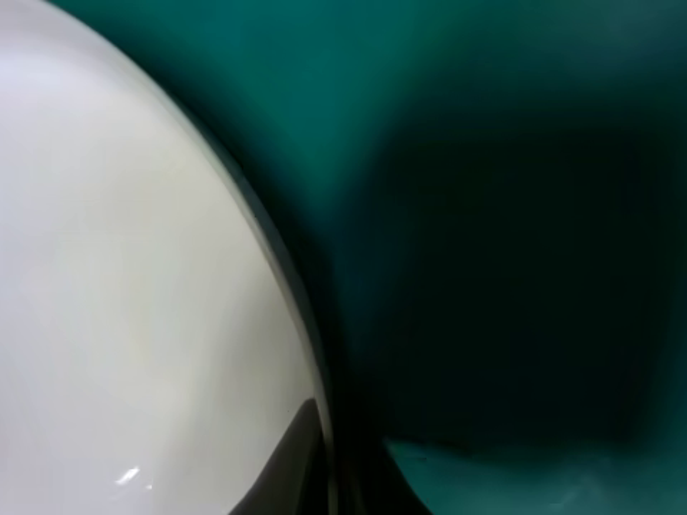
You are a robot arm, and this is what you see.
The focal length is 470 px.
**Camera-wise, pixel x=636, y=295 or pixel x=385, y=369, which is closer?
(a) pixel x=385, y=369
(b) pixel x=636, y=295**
b

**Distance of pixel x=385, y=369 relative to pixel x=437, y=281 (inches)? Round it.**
1 inch

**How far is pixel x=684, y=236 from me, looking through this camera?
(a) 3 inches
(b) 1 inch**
a

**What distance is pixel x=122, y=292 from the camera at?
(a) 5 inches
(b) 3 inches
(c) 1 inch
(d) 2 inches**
a

